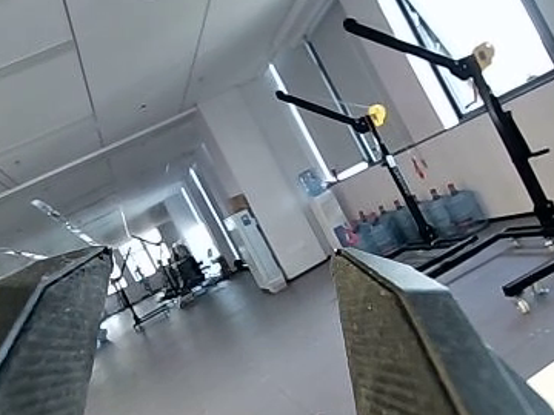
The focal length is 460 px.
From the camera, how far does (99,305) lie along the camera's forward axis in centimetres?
9.2

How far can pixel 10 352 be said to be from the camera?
59 mm

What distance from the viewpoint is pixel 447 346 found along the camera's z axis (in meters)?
0.065

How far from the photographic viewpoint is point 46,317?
0.068m

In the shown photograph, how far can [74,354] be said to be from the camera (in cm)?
7.8

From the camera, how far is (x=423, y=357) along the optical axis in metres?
0.065

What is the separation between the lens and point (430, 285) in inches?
3.05

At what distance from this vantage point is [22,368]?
6.1 centimetres
